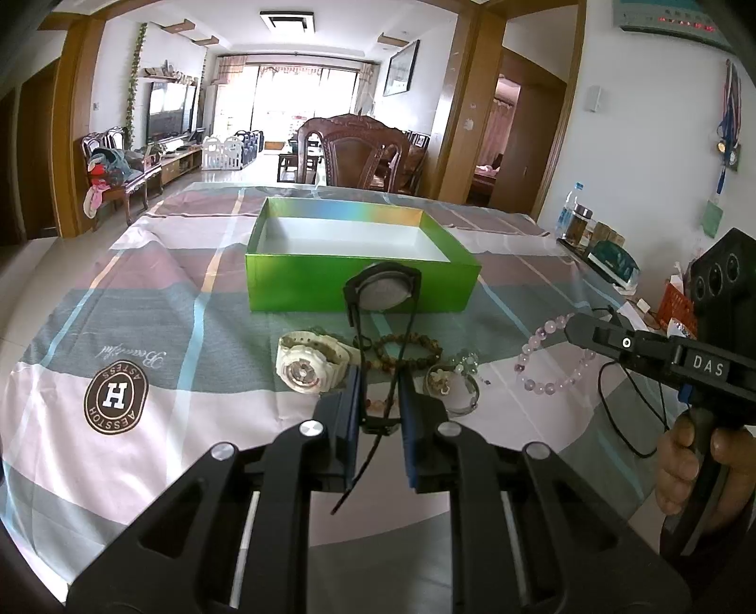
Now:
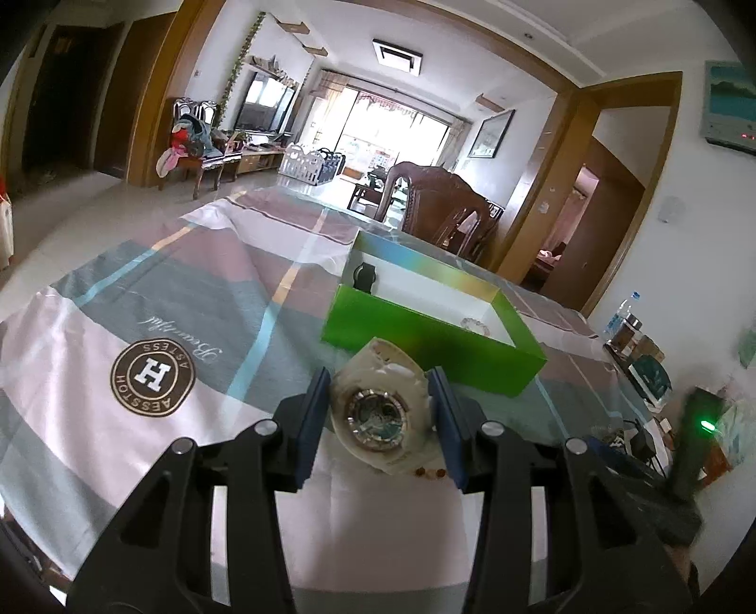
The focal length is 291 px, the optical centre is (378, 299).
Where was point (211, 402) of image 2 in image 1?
[166, 400]
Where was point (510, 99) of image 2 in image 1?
[411, 31]
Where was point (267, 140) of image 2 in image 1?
[182, 142]
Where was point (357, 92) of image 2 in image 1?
[258, 67]
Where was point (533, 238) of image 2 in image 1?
[465, 156]
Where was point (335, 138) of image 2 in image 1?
[248, 118]
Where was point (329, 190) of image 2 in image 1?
[254, 169]
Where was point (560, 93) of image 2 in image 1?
[461, 13]
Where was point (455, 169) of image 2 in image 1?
[373, 111]
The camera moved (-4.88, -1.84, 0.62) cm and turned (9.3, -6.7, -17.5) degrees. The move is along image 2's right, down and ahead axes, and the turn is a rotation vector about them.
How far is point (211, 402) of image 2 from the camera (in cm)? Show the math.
Match in image 1: (166, 400)
Lens distortion: too large to triangulate
Depth by eye ~ 19.0 cm
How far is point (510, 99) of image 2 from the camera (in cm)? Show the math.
Match in image 1: (411, 31)
Lens distortion: too large to triangulate
Depth by eye ~ 301.7 cm
